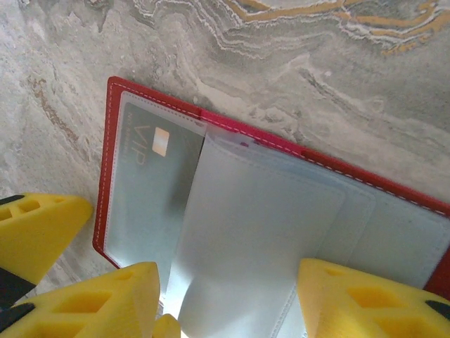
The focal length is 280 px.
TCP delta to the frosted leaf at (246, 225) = Right: 6 mm, then up: 15 mm, then forward: 7 mm.
